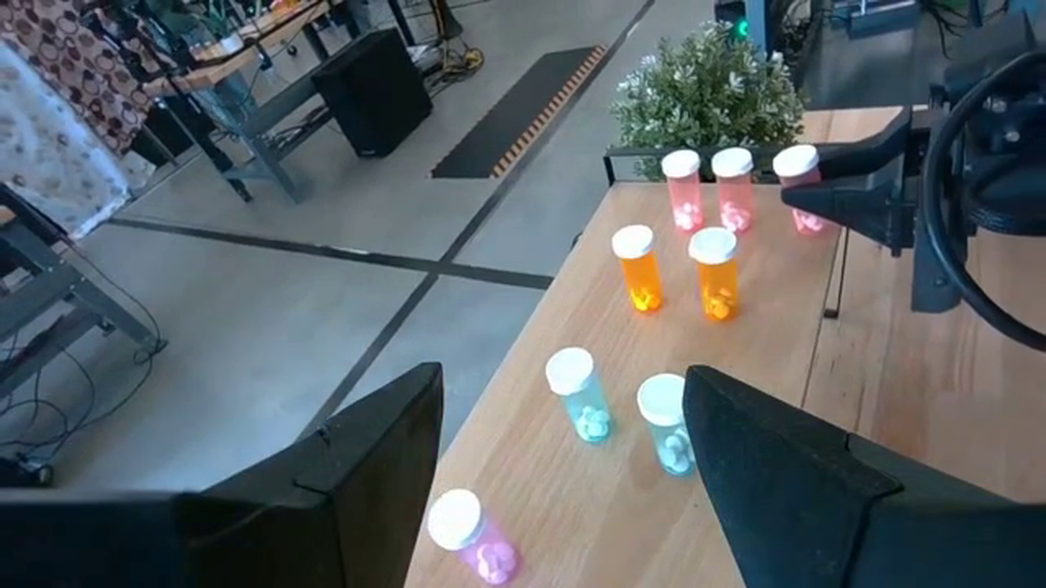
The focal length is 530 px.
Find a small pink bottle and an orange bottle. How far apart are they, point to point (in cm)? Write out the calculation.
Small pink bottle: pixel (466, 533), depth ≈ 24.0 cm
Orange bottle: pixel (633, 239), depth ≈ 34.5 cm
Difference across the image ≈ 17.5 cm
Depth difference = 34.5 − 24.0 = 10.5 cm
Total distance = √(difference across the image² + depth difference²) = √(17.5² + 10.5²) = 20.4 cm
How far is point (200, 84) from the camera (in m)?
2.541
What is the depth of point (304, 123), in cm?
332.2
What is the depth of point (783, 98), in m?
0.497
